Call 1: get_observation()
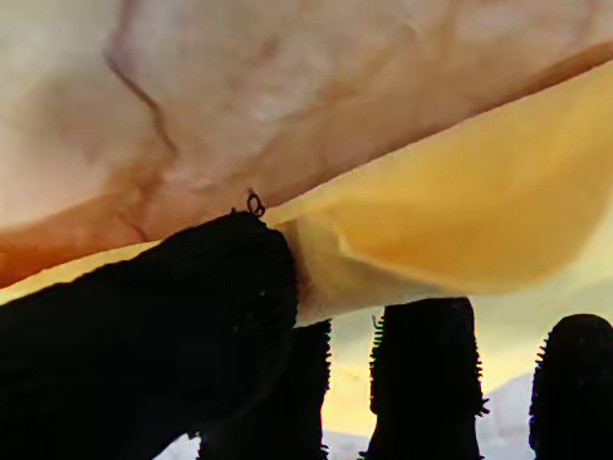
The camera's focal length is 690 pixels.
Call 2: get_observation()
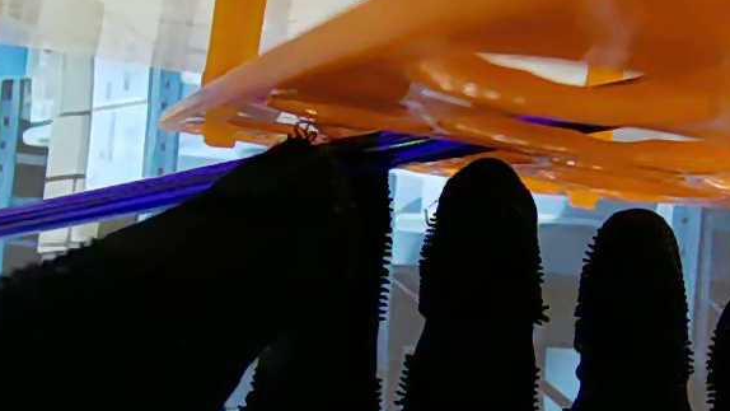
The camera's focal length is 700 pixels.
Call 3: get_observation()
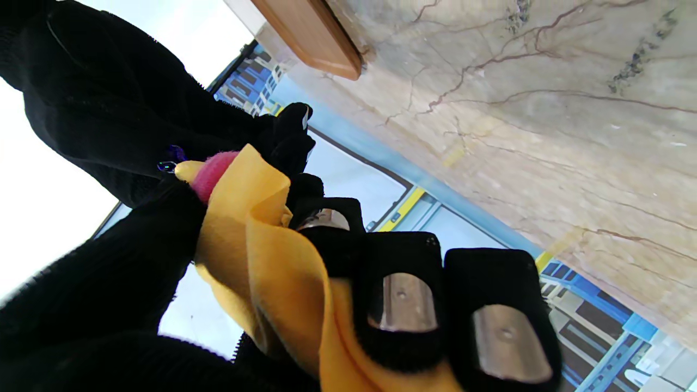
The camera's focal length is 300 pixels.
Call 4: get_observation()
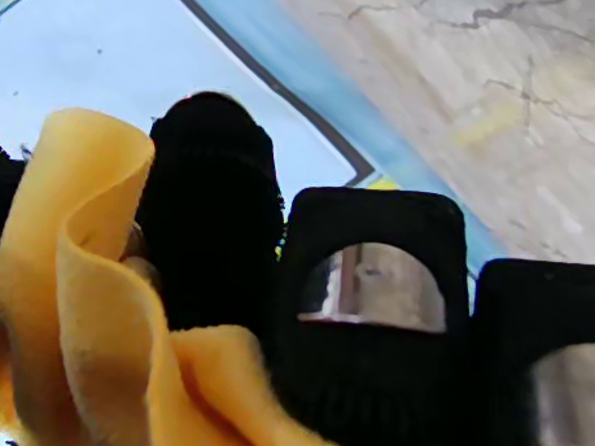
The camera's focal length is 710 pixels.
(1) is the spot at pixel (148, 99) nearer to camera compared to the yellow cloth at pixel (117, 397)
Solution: No.
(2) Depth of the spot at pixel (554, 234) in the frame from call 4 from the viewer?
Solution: Estimated at 16.1 inches.
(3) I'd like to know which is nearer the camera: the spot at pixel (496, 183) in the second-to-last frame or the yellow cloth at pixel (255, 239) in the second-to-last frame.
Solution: That's the yellow cloth at pixel (255, 239) in the second-to-last frame.
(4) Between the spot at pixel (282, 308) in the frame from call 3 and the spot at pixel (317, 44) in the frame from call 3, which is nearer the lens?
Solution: The spot at pixel (282, 308) in the frame from call 3 is nearer.
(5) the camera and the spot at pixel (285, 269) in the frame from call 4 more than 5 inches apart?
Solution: No.
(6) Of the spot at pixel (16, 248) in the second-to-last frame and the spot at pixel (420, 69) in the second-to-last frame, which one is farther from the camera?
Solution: The spot at pixel (16, 248) in the second-to-last frame is further away.
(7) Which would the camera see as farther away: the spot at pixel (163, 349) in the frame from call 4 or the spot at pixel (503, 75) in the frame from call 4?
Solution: The spot at pixel (503, 75) in the frame from call 4, by depth.
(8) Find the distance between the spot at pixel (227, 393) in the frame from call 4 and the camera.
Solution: The depth is 2.8 inches.
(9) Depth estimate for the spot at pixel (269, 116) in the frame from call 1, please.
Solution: It's 4.1 inches away.
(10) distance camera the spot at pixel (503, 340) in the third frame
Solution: Approximately 2.5 inches.
